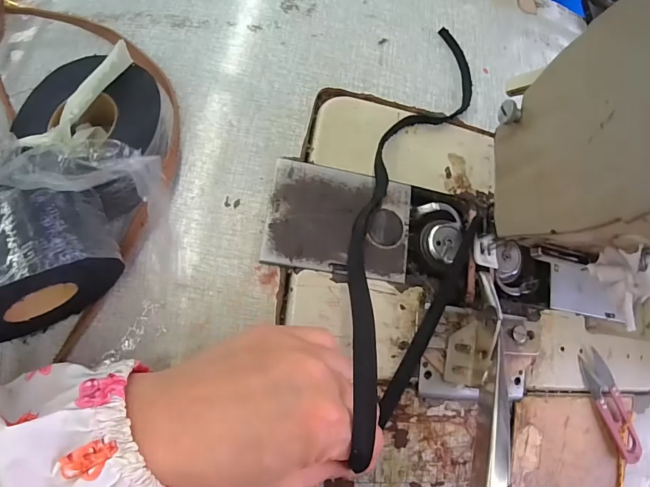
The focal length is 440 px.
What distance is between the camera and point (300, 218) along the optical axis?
0.249 m

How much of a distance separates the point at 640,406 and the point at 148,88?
0.418 m

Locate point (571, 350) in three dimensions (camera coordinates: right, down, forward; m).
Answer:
(0.173, 0.073, 0.267)

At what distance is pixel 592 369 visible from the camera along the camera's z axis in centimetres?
26.4

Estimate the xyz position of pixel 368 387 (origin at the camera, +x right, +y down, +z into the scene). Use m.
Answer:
(0.017, 0.057, 0.166)

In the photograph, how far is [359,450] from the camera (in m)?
0.158

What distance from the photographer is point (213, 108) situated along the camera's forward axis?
0.258 metres

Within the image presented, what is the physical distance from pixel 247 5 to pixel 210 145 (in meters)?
0.120

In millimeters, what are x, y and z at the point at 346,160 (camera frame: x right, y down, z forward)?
(13, -51, 266)

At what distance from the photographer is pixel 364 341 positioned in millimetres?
178

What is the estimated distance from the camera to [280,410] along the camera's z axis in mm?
150

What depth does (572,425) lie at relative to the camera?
253mm

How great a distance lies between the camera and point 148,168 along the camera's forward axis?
5.15 inches

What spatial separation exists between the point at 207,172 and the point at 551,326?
0.803 feet

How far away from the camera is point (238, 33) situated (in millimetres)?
275
